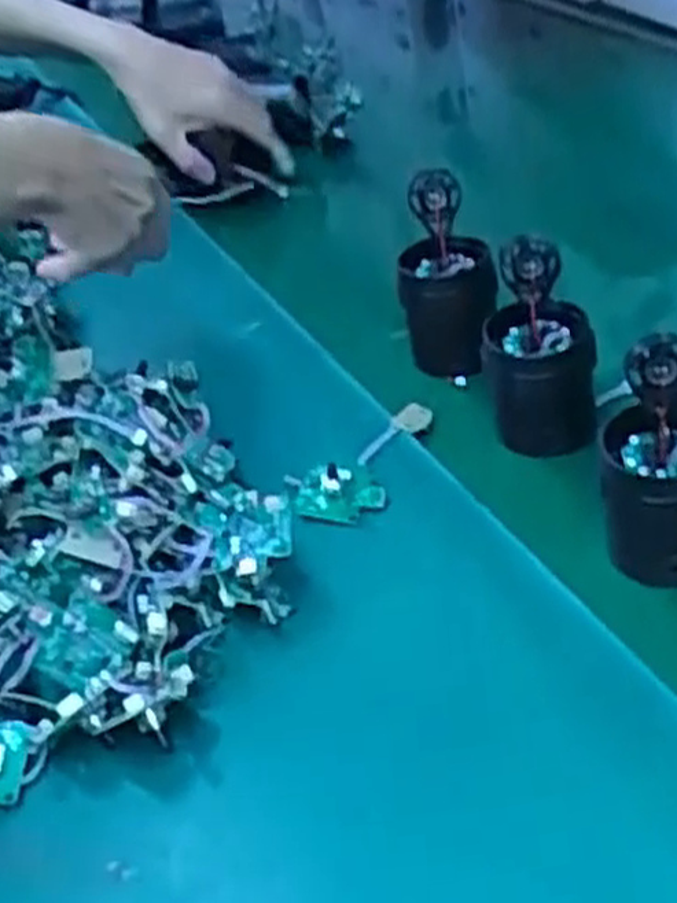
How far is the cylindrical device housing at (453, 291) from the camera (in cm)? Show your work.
Edge pixels: (446, 168), (446, 378)
Physical span ≈ 12.0 cm
Span in the image = 378 - 168 = 210 px
Focal length ≈ 1100 px
Distance = focal length * physical span / span in the image = 1100 * 12.0 / 210 = 62.9 cm
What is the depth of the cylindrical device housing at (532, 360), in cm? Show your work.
Edge pixels: (536, 237), (535, 458)
Physical span ≈ 11.3 cm
Span in the image = sqrt((536 - 535)^2 + (458 - 237)^2) = 221 px
Distance = focal length * physical span / span in the image = 1100 * 11.3 / 221 = 56.2 cm
